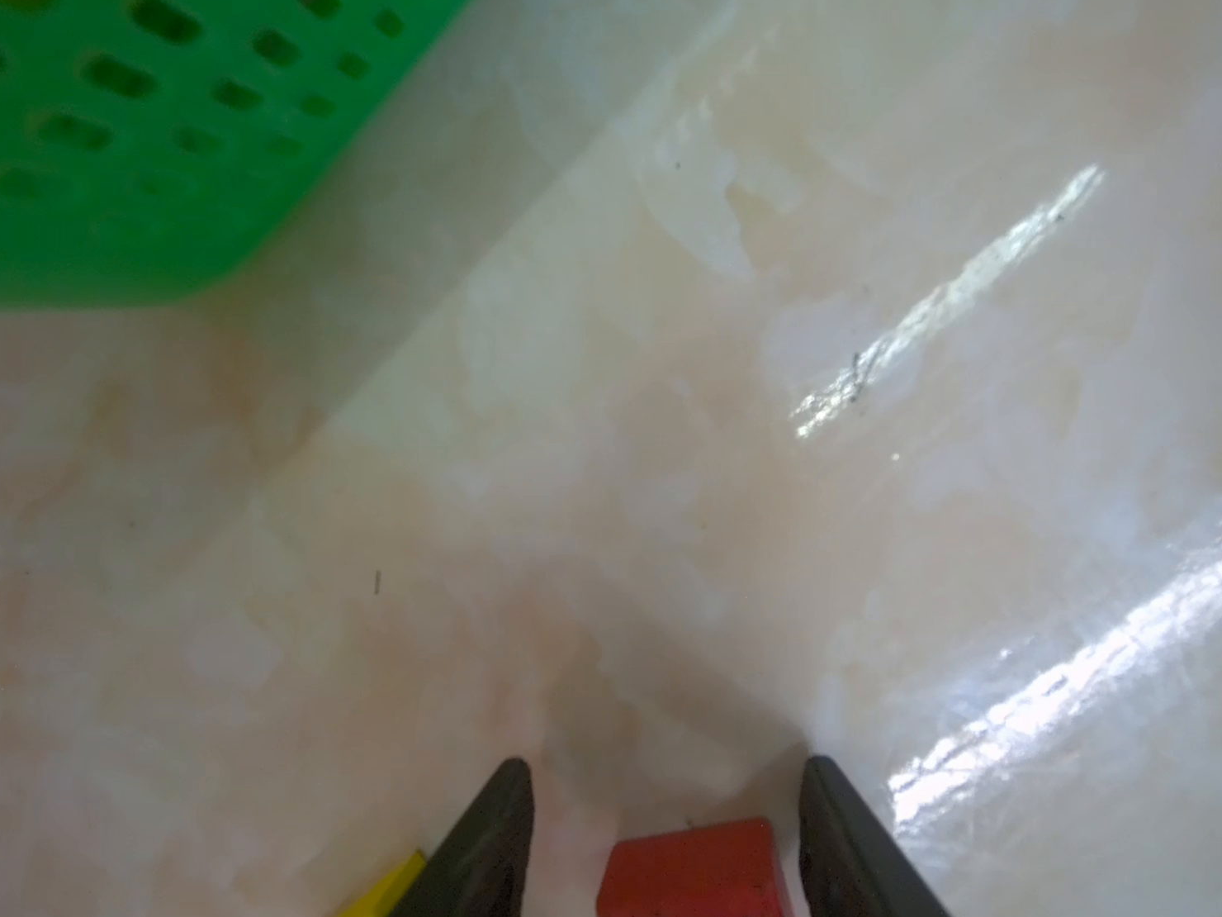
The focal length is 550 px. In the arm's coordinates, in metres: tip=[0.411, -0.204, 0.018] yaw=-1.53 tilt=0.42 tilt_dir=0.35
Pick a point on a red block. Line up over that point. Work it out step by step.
Red block: at (690, 893)
Going straight down, the gripper lands at: (676, 764)
Gap right in the picture ≈ 0.004 m
Gap up in the picture ≈ -0.012 m
Picture right, in the arm's axes = (cos(yaw), sin(yaw)) = (cos(-1.53), sin(-1.53)) = (0.041, -0.999)
Picture up, in the arm's axes = (-sin(yaw), cos(yaw)) = (0.999, 0.041)
Move = gap right × picture right + gap up × picture up = 0.004 × (0.041, -0.999) + (-0.012) × (0.999, 0.041) = (-0.012, -0.004) m
New position = tip + move = (0.411, -0.204) + (-0.012, -0.004) = (0.399, -0.208) m
Distance to move = √((-0.012)² + (-0.004)²) = 0.013 m
Lined up to begin with (within 0.02 m)? 0.013 < 0.02, so yes
